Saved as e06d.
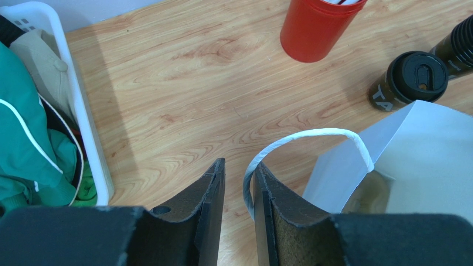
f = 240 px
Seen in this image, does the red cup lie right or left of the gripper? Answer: right
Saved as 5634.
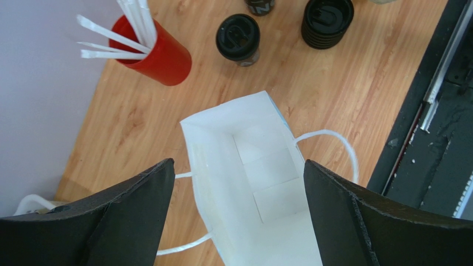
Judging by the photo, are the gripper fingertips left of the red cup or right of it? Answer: right
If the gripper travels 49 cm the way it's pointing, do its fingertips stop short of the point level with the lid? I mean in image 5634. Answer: no
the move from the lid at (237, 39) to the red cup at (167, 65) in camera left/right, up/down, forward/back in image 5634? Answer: left by 14.6 cm / down by 3.5 cm / forward by 4.2 cm
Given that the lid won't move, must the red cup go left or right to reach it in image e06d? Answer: right
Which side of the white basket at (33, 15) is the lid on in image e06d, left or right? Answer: right
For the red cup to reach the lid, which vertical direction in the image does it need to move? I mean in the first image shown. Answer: down
